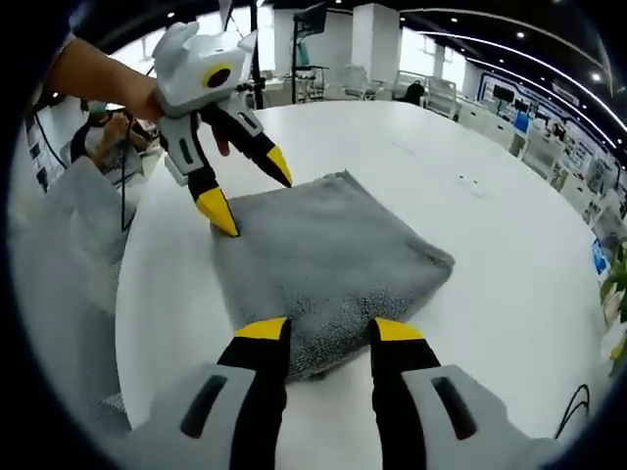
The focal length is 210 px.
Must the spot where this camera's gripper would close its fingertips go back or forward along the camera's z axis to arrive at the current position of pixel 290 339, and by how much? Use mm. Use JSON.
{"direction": "back", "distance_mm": 23}

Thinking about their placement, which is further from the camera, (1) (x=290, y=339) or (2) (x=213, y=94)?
(2) (x=213, y=94)

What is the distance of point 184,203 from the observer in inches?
10.57

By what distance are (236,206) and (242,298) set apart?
0.108 metres

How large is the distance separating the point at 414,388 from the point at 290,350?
0.240ft

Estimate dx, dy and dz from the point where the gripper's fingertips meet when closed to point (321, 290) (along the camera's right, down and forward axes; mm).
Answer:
(-13, -13, 9)

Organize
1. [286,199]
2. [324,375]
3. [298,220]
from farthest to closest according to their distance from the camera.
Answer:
[286,199] > [298,220] > [324,375]

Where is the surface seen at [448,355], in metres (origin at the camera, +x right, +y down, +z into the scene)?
(0.107, 0.110, 0.129)

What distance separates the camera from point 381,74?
3429 millimetres

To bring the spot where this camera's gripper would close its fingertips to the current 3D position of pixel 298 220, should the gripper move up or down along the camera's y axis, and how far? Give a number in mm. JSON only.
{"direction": "up", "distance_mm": 62}

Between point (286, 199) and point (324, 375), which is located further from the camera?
point (286, 199)

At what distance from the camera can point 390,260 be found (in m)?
0.159

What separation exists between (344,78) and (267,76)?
140.4cm

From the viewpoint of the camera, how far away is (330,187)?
9.04 inches

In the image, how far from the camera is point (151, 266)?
0.183 metres

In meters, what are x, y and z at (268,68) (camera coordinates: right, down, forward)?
(-1.203, -3.504, 3.415)

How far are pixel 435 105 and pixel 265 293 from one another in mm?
3042

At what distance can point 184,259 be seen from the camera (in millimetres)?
196

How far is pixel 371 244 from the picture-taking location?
0.564ft

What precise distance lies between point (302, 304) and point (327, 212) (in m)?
0.099

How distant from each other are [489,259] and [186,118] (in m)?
0.368

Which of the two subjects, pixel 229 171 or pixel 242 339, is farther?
pixel 229 171

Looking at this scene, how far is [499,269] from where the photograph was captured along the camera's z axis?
18.8cm

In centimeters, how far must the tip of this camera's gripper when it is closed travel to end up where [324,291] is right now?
1.8

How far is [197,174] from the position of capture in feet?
0.488

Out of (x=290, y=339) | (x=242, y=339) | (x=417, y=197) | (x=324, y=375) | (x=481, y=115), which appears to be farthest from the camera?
(x=481, y=115)

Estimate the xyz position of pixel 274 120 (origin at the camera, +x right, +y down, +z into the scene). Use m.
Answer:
(-0.148, -0.325, 0.556)
